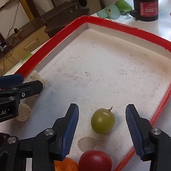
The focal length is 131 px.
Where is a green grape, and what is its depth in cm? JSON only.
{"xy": [103, 121], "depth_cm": 12.7}
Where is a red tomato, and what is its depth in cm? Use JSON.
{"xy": [95, 165], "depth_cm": 9.5}
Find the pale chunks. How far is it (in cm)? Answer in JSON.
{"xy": [35, 77], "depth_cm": 17.5}
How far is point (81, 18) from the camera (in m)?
0.24
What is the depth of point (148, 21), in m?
0.26
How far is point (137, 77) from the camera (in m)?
0.17
